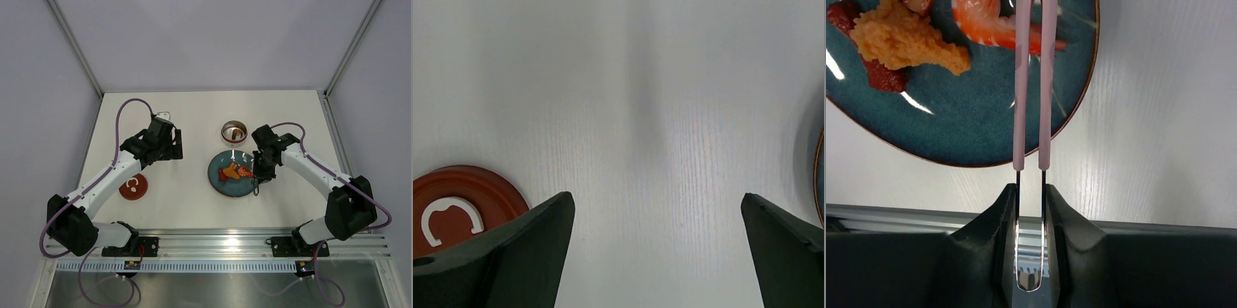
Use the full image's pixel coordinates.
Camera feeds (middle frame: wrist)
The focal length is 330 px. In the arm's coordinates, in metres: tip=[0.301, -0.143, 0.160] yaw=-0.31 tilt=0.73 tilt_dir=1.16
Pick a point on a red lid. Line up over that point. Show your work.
Red lid: at (450, 216)
Where the gripper would land: (646, 159)
Gap right in the image ≈ -0.165 m
Gap up in the image ≈ -0.048 m
Image right, in the arm's axes = (cos(yaw), sin(yaw)) = (cos(-0.31), sin(-0.31)) = (0.952, -0.305)
Image up, in the arm's axes = (-sin(yaw), cos(yaw)) = (0.305, 0.952)
Move = gap right × image right + gap up × image up = -0.165 × (0.952, -0.305) + (-0.048) × (0.305, 0.952) = (-0.172, 0.005) m
New position = tip + move = (0.301, -0.143) + (-0.172, 0.005) = (0.129, -0.138) m
Distance to move = √((-0.172)² + 0.005²) = 0.172 m
Lined up already (within 0.02 m)? 0.172 ≥ 0.02, so no
